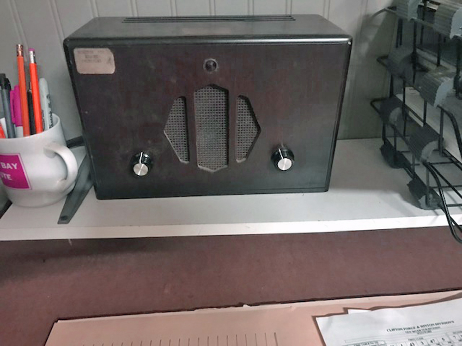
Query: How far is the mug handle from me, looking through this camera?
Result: 30.5 inches
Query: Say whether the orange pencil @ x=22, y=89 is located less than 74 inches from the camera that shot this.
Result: yes
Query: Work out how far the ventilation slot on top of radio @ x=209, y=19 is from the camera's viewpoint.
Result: 32.1 inches
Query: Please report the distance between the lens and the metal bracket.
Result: 31.9 inches
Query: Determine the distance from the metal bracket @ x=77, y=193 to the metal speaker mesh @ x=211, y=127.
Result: 7.9 inches
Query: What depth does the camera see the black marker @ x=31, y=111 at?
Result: 31.0 inches
